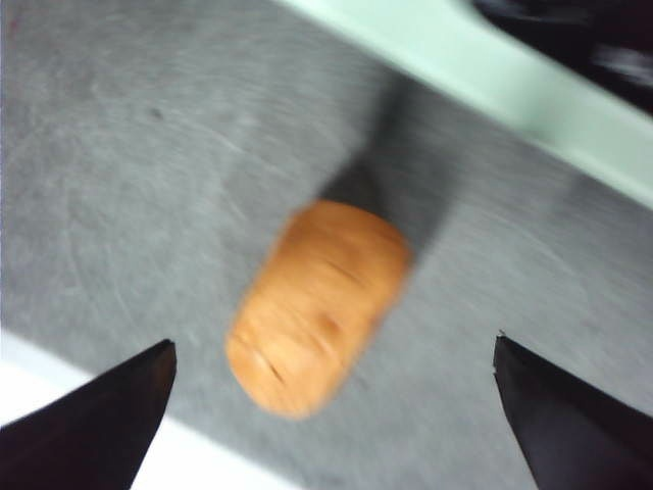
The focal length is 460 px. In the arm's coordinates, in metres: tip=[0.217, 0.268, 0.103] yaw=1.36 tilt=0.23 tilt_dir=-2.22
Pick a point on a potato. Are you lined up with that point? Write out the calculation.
Potato: at (317, 304)
Spot straight below the gripper: (356, 308)
Offset right in the picture ≈ -0.013 m
Offset up in the picture ≈ 0.000 m
Picture right, in the arm's axes = (cos(yaw), sin(yaw)) = (cos(1.36), sin(1.36)) = (0.209, 0.978)
Picture up, in the arm's axes = (-sin(yaw), cos(yaw)) = (-0.978, 0.209)
Move = offset right × picture right + offset up × picture up = -0.013 × (0.209, 0.978) + 0.000 × (-0.978, 0.209) = (-0.003, -0.013) m
Target = tip + move = (0.217, 0.268) + (-0.003, -0.013) = (0.214, 0.255) m
Distance to move = √((-0.003)² + (-0.013)²) = 0.013 m
Lined up (within 0.02 m)? 0.013 < 0.02, so yes
